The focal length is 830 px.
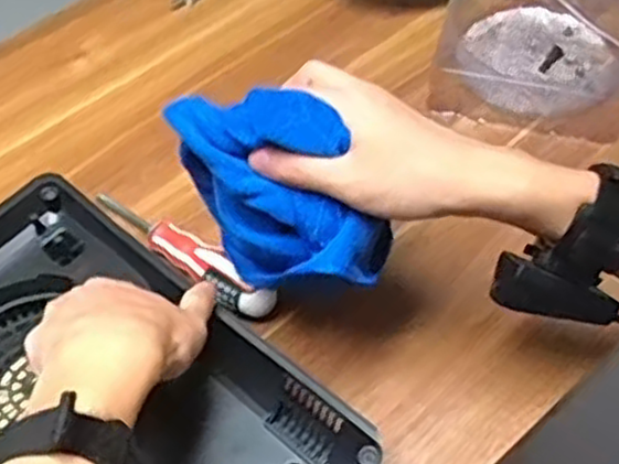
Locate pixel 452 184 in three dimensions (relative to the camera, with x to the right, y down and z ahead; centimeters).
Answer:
(7.6, -2.5, 43.6)

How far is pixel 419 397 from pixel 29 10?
2167 mm

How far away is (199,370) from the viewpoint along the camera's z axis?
56.3 cm

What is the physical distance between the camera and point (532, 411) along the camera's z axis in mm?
558

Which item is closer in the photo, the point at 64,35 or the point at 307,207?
the point at 307,207

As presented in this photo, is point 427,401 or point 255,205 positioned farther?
point 427,401

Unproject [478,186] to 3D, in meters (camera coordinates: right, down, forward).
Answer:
(0.089, -0.024, 0.434)

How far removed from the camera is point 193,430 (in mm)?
550

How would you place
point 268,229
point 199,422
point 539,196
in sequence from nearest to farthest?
1. point 539,196
2. point 268,229
3. point 199,422

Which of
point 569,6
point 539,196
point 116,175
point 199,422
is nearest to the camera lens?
point 539,196

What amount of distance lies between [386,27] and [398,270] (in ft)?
0.976

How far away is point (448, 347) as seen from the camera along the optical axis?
59.0cm

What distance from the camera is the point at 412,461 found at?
548 millimetres

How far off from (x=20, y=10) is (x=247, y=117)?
219.6 cm

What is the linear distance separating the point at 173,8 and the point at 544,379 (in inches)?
20.08

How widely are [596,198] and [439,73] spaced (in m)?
0.305

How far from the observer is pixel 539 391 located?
56.4 cm

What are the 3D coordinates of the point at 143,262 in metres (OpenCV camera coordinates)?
(-0.118, 0.022, 0.600)

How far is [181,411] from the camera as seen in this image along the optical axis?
1.820 ft

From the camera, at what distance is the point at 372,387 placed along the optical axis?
0.584 metres

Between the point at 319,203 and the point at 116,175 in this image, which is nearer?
the point at 319,203

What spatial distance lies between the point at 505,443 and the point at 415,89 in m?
0.316

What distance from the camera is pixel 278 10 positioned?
2.566 ft
